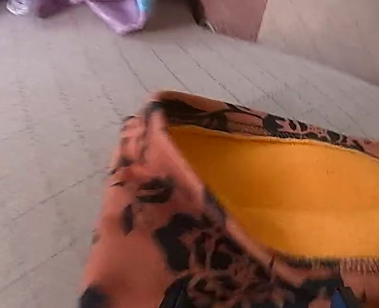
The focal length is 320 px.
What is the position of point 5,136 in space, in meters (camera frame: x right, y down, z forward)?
(-0.151, -0.021, 0.229)

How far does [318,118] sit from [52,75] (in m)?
0.269

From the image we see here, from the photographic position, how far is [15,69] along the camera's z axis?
0.291 m

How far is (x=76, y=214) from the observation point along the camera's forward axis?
7.50 inches

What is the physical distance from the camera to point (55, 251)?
0.171 meters

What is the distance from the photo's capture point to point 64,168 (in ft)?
0.704

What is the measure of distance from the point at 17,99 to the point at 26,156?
7.7 centimetres

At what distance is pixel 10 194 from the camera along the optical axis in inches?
7.63

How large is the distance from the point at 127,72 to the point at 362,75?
1.177ft

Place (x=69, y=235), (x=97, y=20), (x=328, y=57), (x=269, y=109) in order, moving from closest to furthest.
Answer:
(x=69, y=235)
(x=269, y=109)
(x=97, y=20)
(x=328, y=57)

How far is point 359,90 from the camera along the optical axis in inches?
14.85

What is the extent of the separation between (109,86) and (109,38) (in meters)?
0.095

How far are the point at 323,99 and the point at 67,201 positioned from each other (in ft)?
0.931

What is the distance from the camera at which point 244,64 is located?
1.165ft

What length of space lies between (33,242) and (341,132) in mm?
287

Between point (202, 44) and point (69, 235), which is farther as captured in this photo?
point (202, 44)

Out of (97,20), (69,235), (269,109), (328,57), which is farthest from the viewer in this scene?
(328,57)

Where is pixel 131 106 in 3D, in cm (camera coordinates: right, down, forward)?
(-5.1, -4.1, 27.0)

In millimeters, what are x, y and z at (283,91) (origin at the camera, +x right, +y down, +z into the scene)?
(98, -69, 329)

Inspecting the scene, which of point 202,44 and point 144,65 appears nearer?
point 144,65

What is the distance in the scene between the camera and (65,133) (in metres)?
0.238

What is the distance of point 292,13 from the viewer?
411mm

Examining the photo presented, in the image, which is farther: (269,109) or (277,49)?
(277,49)
